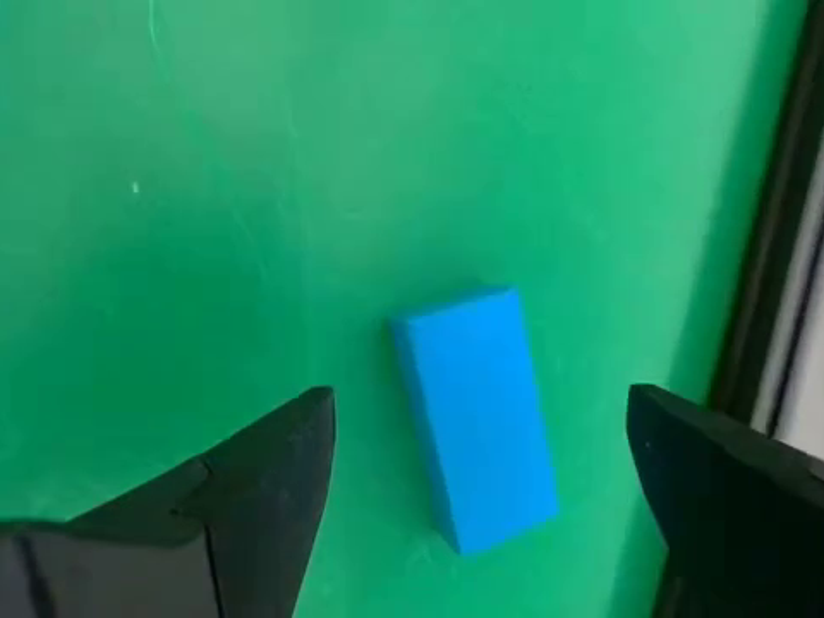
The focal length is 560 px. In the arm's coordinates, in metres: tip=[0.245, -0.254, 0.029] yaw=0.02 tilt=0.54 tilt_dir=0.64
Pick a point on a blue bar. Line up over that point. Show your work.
Blue bar: at (478, 418)
Where the gripper would land: (440, 391)
Error right in the picture: about 0.010 m
Error up in the picture: about -0.007 m
Picture right, in the arm's axes = (cos(yaw), sin(yaw)) = (cos(0.02), sin(0.02)) = (1.000, 0.020)
Picture up, in the arm's axes = (-sin(yaw), cos(yaw)) = (-0.020, 1.000)
Move = error right * picture right + error up * picture up = 0.010 * (1.000, 0.020) + (-0.007) * (-0.020, 1.000) = (0.010, -0.007) m
Goal = tip + move = (0.245, -0.254) + (0.010, -0.007) = (0.255, -0.261) m
Length of the move = sqrt(0.010^2 + (-0.007)^2) = 0.012 m
Lined up already (within 0.02 m)? 0.012 < 0.02, so yes
